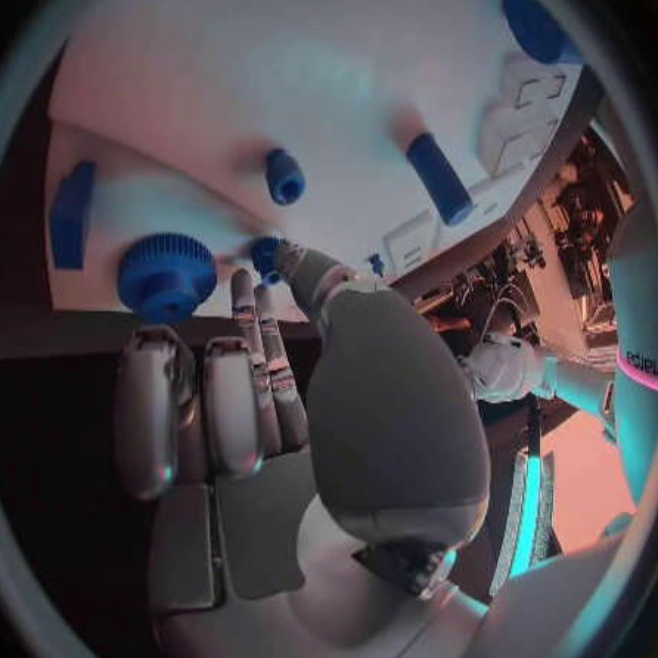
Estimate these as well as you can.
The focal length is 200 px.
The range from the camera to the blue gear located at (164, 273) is 8.2 cm.
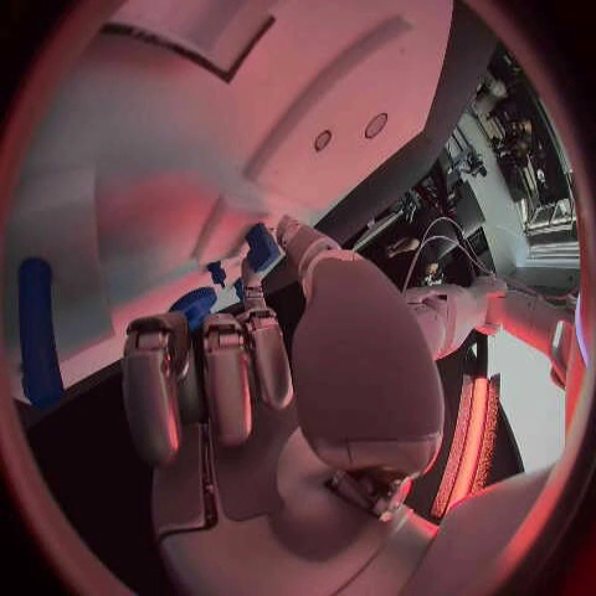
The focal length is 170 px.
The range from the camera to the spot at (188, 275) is 12.9 cm.
